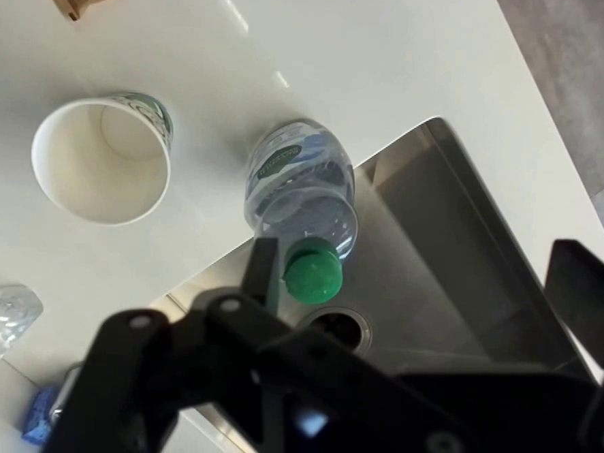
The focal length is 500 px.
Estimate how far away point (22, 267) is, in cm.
47.8
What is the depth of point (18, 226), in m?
0.462
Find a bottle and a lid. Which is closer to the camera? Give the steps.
Bottle: pixel (299, 160), depth ≈ 34.4 cm
Lid: pixel (312, 276), depth ≈ 25.2 cm
Depths: 25.2 < 34.4
Answer: lid
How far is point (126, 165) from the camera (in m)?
0.434
